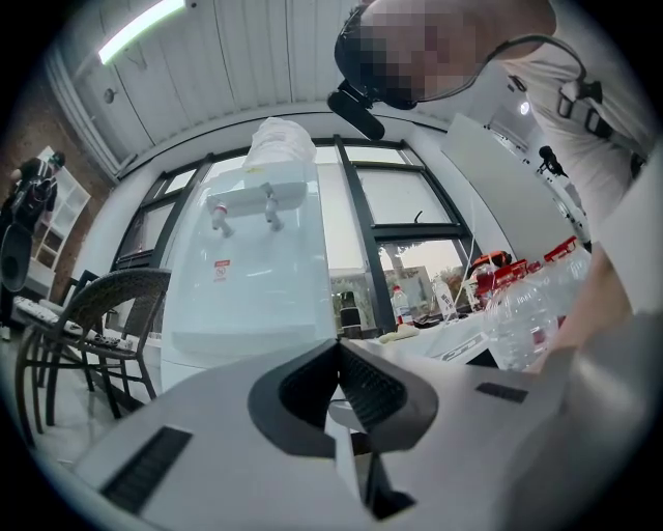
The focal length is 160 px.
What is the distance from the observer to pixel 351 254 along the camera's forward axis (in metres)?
1.010

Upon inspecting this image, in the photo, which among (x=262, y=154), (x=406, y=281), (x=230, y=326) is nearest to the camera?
(x=230, y=326)

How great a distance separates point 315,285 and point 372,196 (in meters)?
1.204

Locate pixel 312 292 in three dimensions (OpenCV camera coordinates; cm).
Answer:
(-3.3, 4.3, 23.0)

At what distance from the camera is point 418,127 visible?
139.8 cm

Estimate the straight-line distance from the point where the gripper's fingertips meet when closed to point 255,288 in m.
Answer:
0.190

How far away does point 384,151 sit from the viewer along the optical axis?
172.7cm

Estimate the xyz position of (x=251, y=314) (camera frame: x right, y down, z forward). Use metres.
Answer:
(-0.129, 0.078, 0.219)

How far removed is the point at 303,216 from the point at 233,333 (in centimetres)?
23.8

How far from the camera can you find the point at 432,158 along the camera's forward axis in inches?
51.89

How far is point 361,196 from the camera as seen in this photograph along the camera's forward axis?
112.4 centimetres

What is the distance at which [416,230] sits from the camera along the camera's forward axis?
106.4 centimetres

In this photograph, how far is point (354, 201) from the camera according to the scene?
109.3 cm

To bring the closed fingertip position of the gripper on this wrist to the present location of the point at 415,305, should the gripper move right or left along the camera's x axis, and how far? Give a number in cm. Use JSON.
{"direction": "right", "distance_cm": 51.6}

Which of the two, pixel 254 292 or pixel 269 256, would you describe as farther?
pixel 269 256

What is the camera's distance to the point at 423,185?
1.368 metres

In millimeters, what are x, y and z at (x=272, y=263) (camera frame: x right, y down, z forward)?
(-107, 0, 261)

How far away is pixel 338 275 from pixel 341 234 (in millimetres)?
296

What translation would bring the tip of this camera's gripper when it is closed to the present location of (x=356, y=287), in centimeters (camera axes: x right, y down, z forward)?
(12.6, 9.0, 82.3)

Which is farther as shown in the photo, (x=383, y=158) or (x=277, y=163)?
(x=383, y=158)

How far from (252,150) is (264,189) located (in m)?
0.401

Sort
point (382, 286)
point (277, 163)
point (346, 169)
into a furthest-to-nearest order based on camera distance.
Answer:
1. point (346, 169)
2. point (382, 286)
3. point (277, 163)

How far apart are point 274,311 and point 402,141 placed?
8.195 feet

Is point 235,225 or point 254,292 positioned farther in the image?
point 235,225

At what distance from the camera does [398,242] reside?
3.550ft

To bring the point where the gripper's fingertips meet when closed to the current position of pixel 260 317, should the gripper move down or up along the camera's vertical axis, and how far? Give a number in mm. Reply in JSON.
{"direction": "down", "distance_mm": 28}

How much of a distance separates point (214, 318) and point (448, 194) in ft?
5.882
